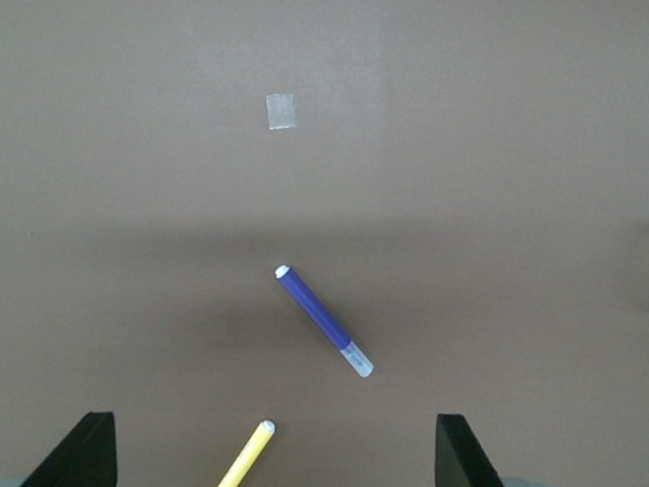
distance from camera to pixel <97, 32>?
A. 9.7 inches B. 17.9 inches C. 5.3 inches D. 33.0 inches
B. 17.9 inches
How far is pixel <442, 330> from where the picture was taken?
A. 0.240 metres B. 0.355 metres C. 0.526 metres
C. 0.526 metres
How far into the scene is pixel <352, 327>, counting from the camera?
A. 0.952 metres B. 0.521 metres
B. 0.521 metres
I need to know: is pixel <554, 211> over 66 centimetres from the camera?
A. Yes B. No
B. No
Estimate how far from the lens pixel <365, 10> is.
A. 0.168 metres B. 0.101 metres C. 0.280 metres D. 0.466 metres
D. 0.466 metres
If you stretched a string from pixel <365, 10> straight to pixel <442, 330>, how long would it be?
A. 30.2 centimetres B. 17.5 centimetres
A. 30.2 centimetres
